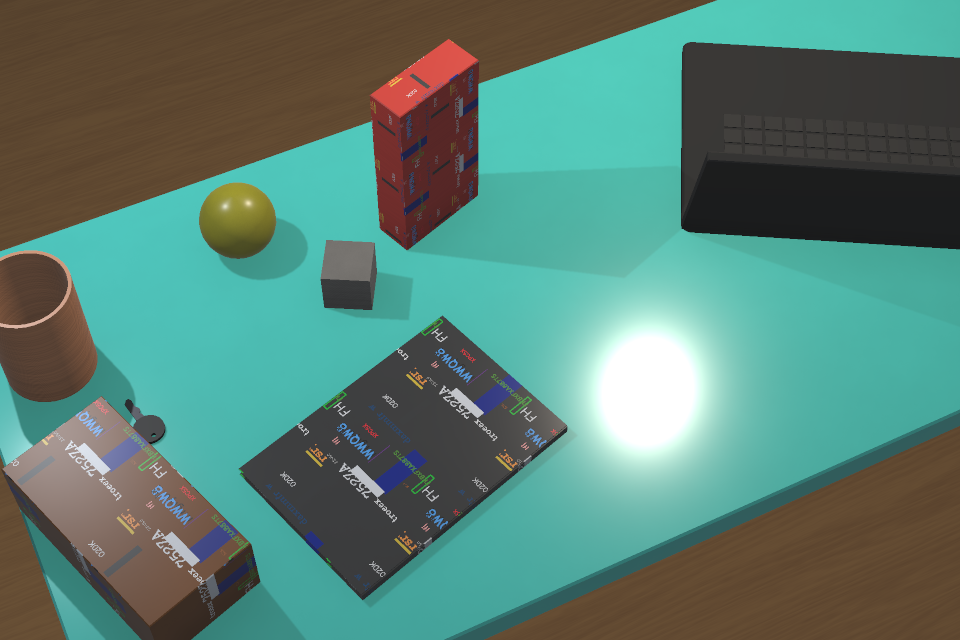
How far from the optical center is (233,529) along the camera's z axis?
1.184 metres

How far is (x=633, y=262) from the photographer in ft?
4.629

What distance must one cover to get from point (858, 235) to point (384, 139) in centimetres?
42.7

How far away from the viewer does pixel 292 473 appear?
127.5 centimetres

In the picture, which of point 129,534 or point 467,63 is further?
point 467,63

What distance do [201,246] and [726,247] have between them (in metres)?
0.467

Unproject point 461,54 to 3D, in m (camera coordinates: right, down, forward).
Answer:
(-0.015, -0.219, 1.316)

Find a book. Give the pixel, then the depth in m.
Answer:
[402,455], 1.285 m

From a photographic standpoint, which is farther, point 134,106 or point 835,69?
point 134,106

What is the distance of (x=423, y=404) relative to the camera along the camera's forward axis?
1313 millimetres

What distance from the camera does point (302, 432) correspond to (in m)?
1.297

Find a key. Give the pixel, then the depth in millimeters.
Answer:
(146,423), 1309 millimeters

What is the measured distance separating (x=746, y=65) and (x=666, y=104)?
0.089 meters

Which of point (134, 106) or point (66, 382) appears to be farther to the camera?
point (134, 106)

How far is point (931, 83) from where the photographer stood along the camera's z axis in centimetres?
152.2

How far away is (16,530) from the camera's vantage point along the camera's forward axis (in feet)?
7.128

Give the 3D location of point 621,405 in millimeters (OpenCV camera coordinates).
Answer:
(117, 71, 1324)

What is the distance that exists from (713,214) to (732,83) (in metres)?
0.207

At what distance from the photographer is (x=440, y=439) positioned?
4.245 feet
